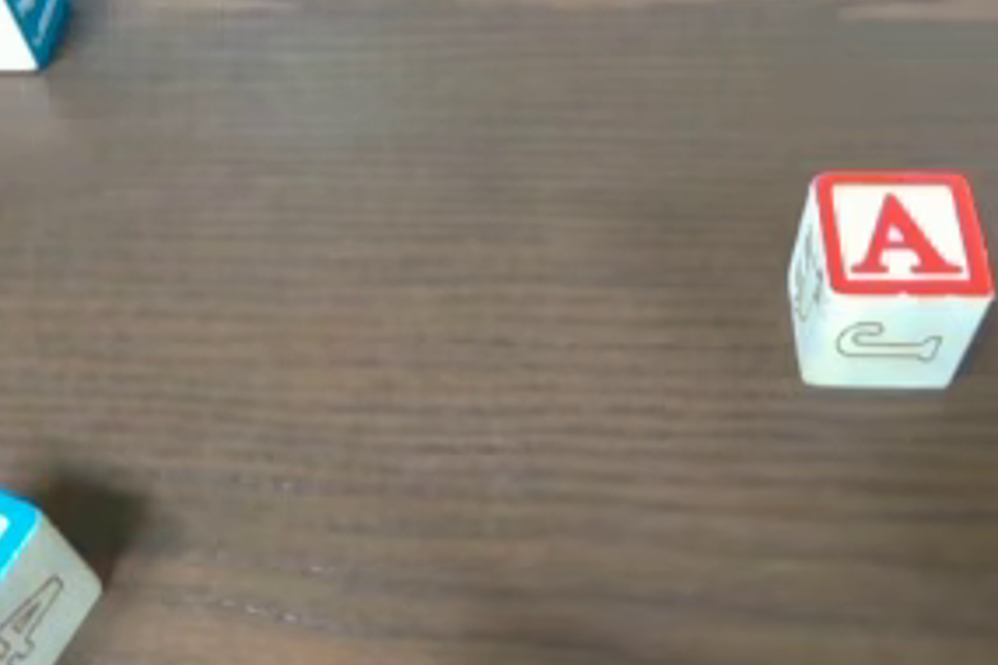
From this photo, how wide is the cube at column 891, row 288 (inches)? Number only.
1.5
